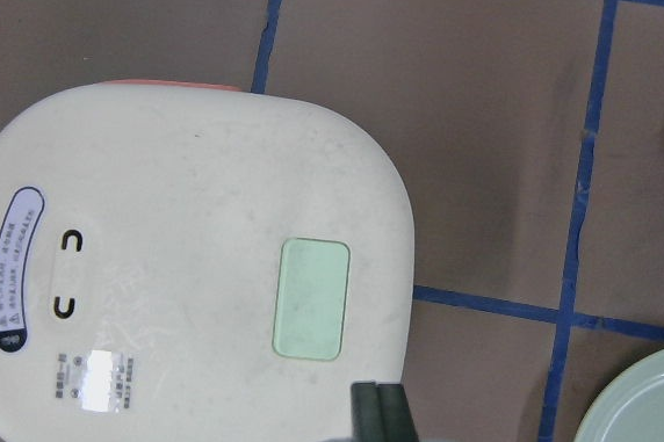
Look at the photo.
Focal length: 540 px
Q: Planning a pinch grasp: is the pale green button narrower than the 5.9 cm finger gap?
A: Yes.
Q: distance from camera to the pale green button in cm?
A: Roughly 20.3 cm.
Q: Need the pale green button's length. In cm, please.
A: Roughly 4.4 cm.
